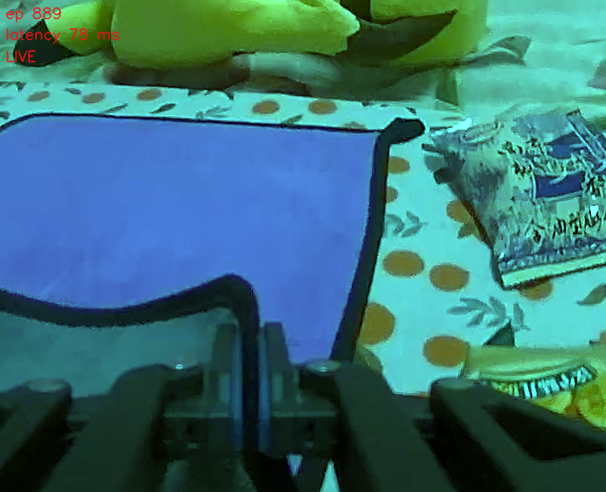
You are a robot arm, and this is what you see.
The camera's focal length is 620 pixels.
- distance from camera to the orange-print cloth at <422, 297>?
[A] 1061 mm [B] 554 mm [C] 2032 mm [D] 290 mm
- D
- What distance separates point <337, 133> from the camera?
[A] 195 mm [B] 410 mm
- B
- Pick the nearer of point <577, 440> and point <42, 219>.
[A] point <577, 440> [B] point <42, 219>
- A
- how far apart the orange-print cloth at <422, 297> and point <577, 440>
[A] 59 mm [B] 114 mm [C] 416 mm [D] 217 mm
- D
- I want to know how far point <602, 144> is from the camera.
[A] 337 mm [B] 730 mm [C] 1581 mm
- A
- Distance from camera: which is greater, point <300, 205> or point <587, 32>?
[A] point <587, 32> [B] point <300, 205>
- A
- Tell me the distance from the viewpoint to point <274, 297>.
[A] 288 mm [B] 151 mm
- A
